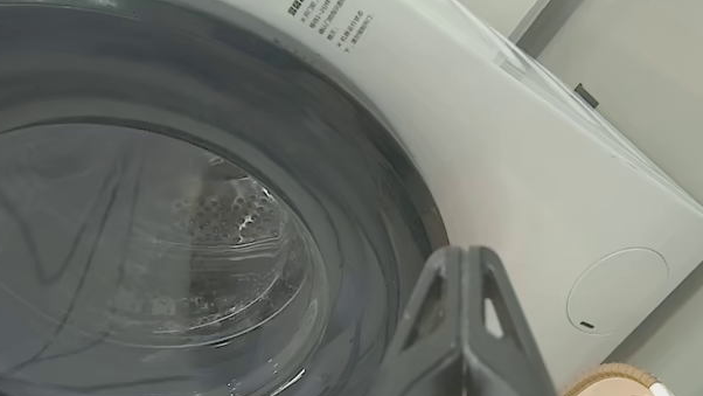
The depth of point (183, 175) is four hundred seventy millimetres.
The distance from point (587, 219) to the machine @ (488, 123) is one hundred twenty-nine millimetres.
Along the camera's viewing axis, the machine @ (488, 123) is four hundred twenty-two millimetres out.
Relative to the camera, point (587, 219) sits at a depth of four hundred sixty-three millimetres.
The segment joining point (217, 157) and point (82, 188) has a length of ninety-seven millimetres.
